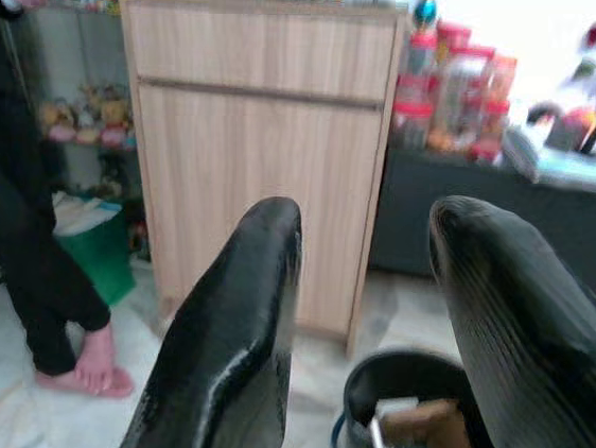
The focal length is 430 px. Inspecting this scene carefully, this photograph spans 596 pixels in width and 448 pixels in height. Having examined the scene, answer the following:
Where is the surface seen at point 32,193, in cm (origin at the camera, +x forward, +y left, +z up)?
(94.8, 57.5, 6.5)

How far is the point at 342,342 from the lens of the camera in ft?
3.644

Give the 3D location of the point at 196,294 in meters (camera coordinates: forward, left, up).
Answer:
(0.064, 0.015, -0.010)

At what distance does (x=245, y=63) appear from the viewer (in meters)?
0.845

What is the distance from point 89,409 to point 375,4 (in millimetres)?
1016

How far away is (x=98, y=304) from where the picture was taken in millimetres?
982

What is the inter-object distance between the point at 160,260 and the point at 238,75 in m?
0.514

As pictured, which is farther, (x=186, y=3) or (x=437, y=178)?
(x=437, y=178)

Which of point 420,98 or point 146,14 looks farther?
point 420,98

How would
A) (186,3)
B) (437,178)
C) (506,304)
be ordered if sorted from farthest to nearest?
(437,178), (186,3), (506,304)

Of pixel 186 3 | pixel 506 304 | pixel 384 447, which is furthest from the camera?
pixel 186 3

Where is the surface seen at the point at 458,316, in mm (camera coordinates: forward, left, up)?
(83, -32, -18)

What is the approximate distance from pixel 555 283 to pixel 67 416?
1108 millimetres

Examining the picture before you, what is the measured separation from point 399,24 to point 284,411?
80.1 cm

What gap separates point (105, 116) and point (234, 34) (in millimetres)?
676

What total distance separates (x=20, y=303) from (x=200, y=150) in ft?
1.607

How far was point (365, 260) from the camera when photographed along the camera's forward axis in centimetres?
97.3

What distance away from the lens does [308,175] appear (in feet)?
3.004

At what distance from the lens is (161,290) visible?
3.781ft

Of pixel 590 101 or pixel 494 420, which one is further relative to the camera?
pixel 590 101

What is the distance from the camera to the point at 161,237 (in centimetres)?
107.4

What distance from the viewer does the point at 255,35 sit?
81.9 centimetres

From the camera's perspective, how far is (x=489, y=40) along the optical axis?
1.205 metres
